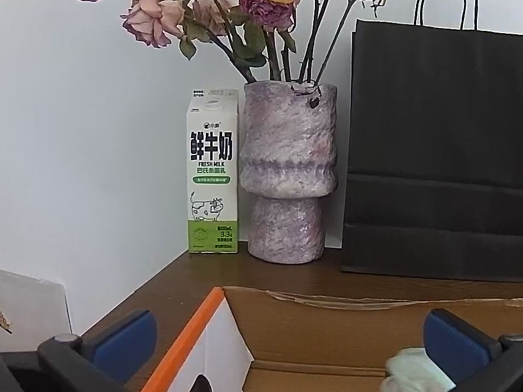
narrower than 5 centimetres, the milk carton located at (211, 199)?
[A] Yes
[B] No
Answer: B
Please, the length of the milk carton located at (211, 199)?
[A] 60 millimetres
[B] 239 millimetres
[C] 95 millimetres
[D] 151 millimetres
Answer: B
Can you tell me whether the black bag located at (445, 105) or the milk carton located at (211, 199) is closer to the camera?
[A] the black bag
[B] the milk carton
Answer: A
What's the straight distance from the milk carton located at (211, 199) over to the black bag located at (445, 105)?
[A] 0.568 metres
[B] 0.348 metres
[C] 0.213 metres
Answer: B
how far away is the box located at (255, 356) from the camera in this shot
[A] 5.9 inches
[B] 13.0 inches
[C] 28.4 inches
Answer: B
